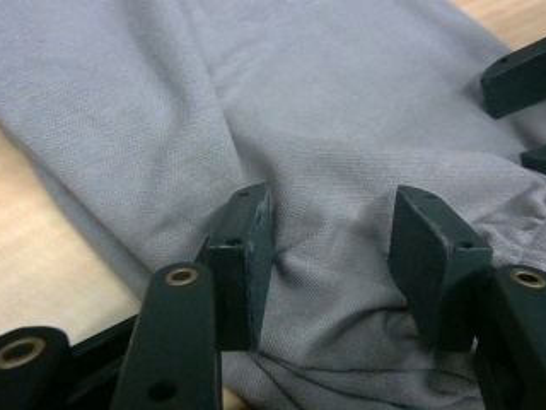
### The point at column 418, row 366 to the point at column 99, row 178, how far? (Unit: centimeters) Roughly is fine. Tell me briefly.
approx 9 centimeters

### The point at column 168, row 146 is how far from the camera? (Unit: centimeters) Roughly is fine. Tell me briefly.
About 11 centimeters.

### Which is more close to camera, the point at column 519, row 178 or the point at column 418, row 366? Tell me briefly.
Should be the point at column 418, row 366.

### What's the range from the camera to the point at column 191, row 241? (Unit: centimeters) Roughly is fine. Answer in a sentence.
It's about 10 centimeters away.

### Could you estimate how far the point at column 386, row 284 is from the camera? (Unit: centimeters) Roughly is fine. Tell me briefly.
Looks like 9 centimeters.

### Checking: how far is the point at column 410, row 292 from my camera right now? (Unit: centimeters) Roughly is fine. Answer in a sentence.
I'd estimate 8 centimeters.

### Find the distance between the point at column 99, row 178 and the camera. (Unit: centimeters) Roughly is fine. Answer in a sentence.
The depth is 10 centimeters.

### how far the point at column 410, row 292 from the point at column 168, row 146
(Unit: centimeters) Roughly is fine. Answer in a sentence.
My estimate is 8 centimeters.

